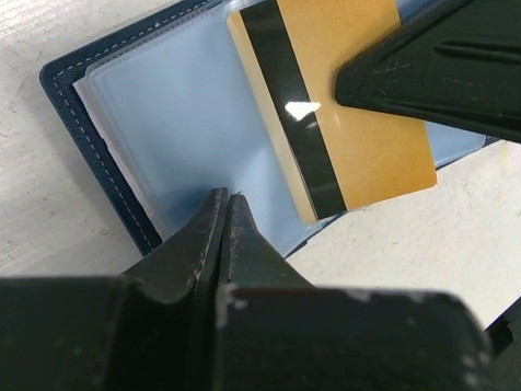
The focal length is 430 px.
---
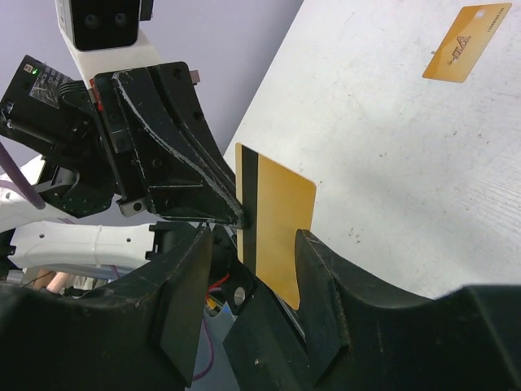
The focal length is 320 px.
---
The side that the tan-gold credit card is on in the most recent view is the right.
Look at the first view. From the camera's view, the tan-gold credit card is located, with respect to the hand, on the right.
